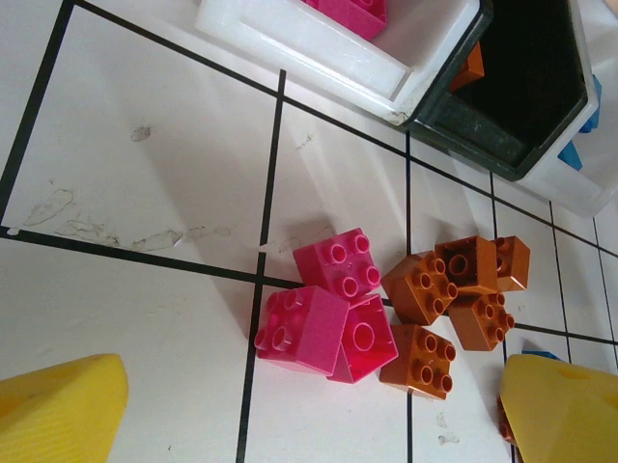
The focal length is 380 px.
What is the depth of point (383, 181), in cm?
23.8
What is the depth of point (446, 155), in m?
0.283
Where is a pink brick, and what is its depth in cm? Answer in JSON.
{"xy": [299, 338], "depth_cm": 14.7}
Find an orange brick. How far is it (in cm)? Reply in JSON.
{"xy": [419, 289], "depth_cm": 20.7}
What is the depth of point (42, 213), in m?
0.134
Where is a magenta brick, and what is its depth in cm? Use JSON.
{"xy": [361, 16], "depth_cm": 22.4}
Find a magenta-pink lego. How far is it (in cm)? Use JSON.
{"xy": [335, 264], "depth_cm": 17.7}
